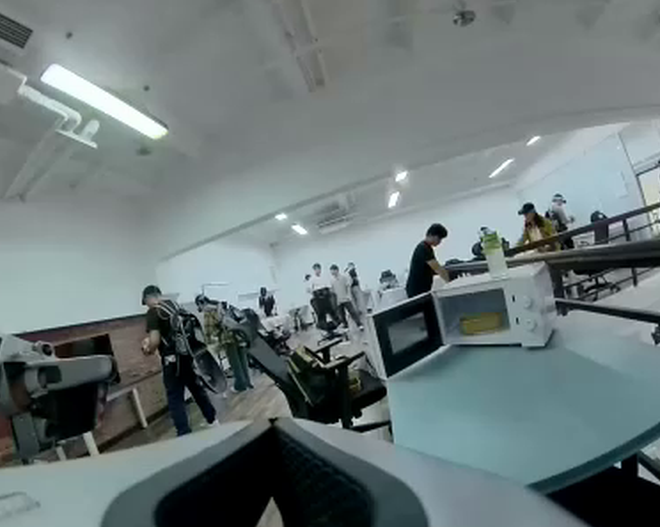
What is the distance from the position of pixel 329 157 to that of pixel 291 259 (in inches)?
124.03

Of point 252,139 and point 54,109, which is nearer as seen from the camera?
point 54,109

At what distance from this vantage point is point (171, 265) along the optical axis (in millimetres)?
3553

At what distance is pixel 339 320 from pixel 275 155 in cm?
294.7

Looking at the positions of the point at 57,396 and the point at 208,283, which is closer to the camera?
the point at 57,396

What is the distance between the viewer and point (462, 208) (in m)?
5.912

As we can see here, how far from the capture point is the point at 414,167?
2.980 meters

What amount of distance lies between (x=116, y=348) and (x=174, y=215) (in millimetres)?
1873

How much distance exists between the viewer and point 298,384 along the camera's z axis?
150.0cm

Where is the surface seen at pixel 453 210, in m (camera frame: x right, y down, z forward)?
(2.754, -1.200, 5.917)

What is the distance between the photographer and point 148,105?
214.6cm

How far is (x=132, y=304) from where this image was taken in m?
2.717

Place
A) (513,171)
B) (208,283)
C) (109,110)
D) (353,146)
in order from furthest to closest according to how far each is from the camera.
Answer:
(513,171) > (208,283) > (353,146) > (109,110)

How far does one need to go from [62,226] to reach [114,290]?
95.4 cm

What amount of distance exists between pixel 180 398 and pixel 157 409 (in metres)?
1.242

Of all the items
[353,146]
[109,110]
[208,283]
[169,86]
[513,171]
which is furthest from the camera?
[513,171]

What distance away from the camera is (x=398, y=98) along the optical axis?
2.880m

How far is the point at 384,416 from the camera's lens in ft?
6.437

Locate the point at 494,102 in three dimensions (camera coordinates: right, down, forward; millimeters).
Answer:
(1954, -1881, 2791)

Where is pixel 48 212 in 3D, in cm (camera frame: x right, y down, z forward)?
(-290.1, -64.6, 190.0)

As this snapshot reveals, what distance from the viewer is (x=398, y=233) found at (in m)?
5.757

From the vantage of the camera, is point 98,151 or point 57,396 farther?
point 98,151

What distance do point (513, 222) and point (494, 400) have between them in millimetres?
6571
